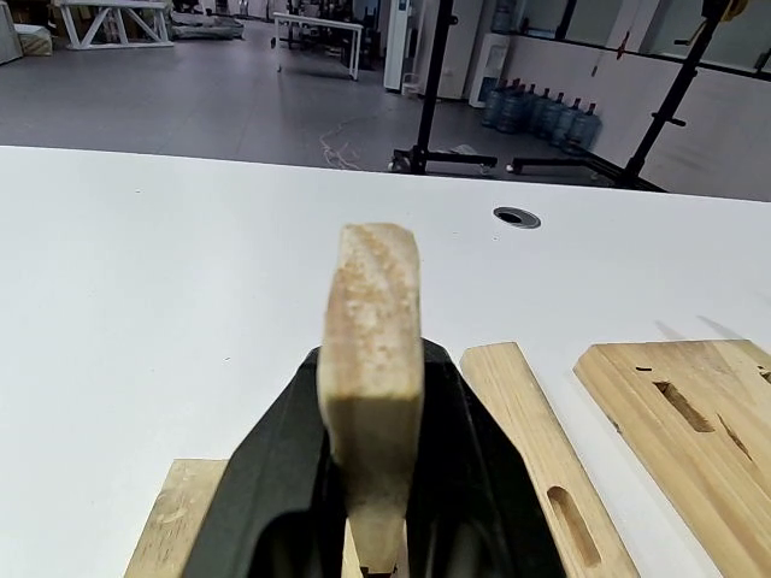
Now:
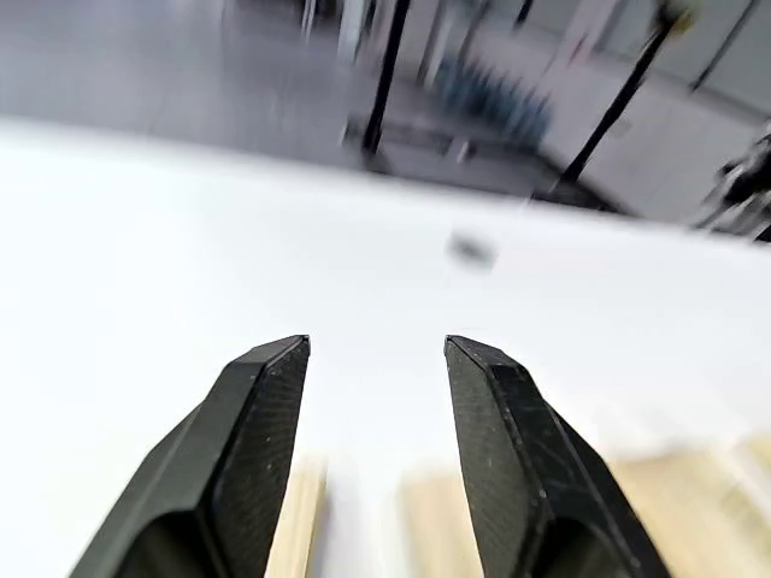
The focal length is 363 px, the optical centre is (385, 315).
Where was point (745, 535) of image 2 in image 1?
out of view
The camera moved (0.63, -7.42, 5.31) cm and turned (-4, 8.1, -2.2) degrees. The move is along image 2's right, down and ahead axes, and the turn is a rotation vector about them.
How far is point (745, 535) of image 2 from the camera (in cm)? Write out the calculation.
In image 1: out of view, so can't triangulate
Estimated depth ≈ 20.4 cm
